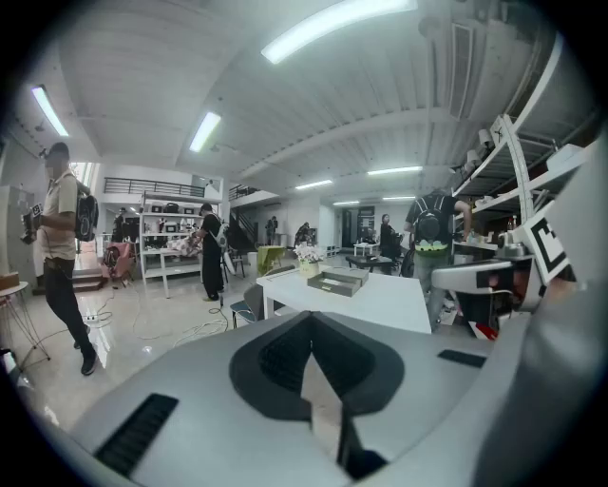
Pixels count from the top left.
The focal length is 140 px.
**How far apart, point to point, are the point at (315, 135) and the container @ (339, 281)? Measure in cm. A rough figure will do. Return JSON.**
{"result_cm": 270}

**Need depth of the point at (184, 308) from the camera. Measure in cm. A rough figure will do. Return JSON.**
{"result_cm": 154}

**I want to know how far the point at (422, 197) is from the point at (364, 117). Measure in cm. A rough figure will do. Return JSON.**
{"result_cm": 157}

